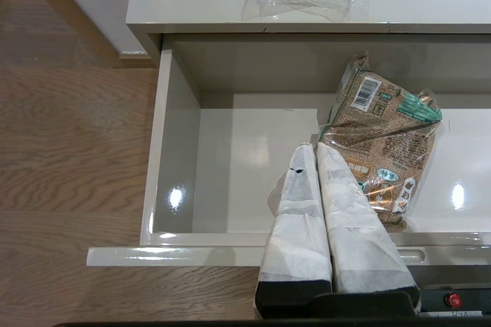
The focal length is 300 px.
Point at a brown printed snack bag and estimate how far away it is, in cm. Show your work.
Pixel: (384, 121)
Endpoints: (326, 124), (428, 158)
Size in pixels = sqrt((428 - 326)**2 + (158 - 124)**2) = 108 px
Physical size ~ 17.9 cm
Depth = focal length * physical size / size in pixels = 300 * 17.9 / 108 = 49.7 cm
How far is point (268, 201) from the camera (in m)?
0.526
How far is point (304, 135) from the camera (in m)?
0.564
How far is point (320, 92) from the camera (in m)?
0.582
